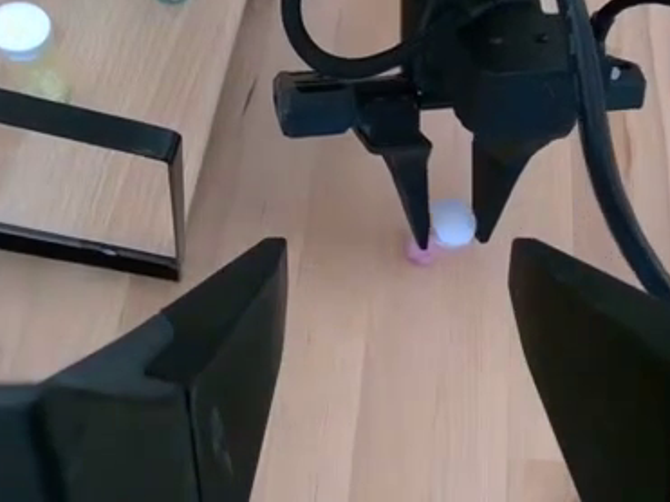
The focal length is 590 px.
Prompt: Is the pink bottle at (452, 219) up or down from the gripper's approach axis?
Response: down

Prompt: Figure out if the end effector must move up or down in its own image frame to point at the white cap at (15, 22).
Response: up

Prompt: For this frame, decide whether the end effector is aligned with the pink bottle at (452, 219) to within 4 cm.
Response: No.

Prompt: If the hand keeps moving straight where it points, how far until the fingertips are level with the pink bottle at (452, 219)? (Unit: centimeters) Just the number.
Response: 20.2

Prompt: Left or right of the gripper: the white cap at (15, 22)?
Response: left

